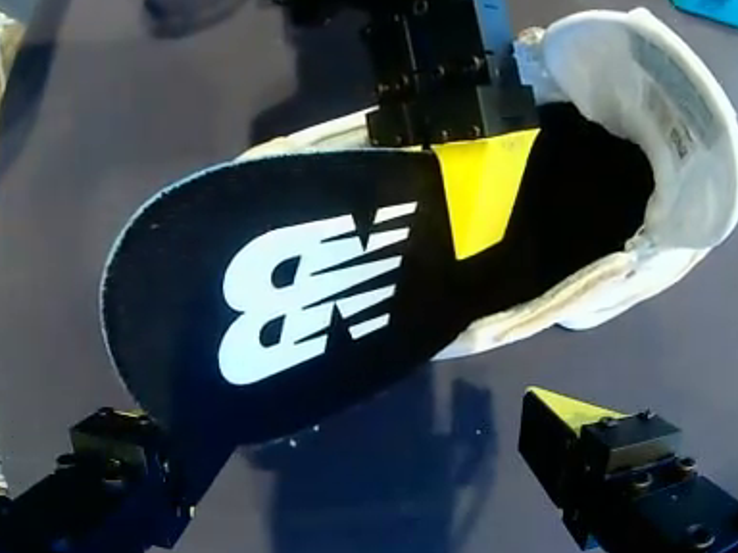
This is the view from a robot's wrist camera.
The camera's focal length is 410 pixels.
Check whether the distance from the camera to point 245,513 is below 16 cm. Reply YES or NO.

NO

What's the distance from my viewpoint to point 631,363?

Roughly 20.6 cm

how far is it point 544,43 to point 245,513

Roughly 26.2 cm

Is point 208,60 farther from the camera than point 544,43? Reply YES or NO.

YES

I'd like the distance from the camera to point 179,6.

Roughly 23.4 cm

How far back from the lens is point 120,200?

Roughly 21.7 cm

